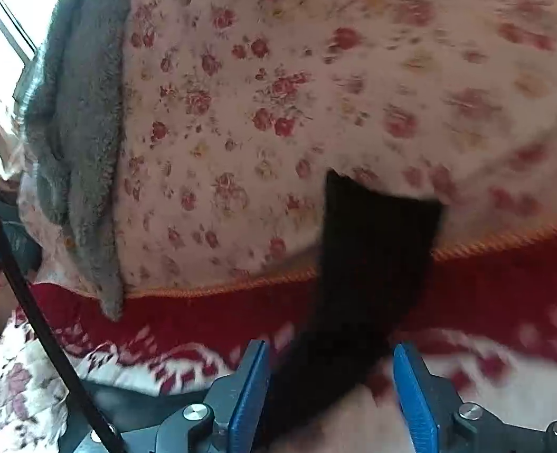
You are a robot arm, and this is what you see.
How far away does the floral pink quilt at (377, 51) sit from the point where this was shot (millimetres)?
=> ~258 millimetres
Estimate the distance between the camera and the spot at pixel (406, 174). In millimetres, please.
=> ~255 millimetres
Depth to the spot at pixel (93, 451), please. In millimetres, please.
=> ~56 millimetres
